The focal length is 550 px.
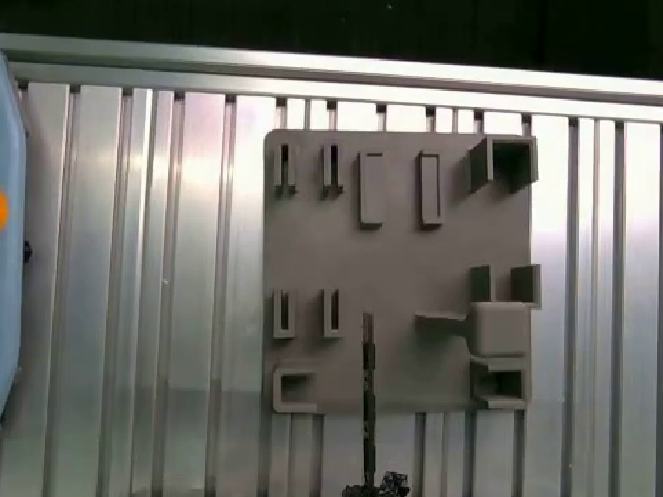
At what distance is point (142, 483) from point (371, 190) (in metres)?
0.279

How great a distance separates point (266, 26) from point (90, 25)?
38.9 cm

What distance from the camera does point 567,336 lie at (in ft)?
1.416

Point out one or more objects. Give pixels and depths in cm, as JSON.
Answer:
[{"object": "grey tray", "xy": [405, 241], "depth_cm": 42.2}]

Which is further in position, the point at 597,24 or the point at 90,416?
the point at 597,24

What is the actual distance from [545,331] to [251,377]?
234 millimetres

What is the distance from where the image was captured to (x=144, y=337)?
40.9 centimetres

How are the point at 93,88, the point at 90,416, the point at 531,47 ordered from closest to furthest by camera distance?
the point at 90,416, the point at 93,88, the point at 531,47

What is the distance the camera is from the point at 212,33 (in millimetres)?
1249

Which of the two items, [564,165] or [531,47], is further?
[531,47]

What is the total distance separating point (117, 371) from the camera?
406 mm

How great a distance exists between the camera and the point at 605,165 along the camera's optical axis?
1.468 feet

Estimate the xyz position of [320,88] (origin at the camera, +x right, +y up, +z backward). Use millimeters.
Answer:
(-9, 125, -437)

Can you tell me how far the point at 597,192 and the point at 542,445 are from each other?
20.9 cm

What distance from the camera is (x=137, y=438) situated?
1.316 feet

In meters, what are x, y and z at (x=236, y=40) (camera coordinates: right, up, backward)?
(-0.213, 0.464, -1.251)

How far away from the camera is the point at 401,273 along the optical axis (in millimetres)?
420

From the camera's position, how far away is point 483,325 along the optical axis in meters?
0.282
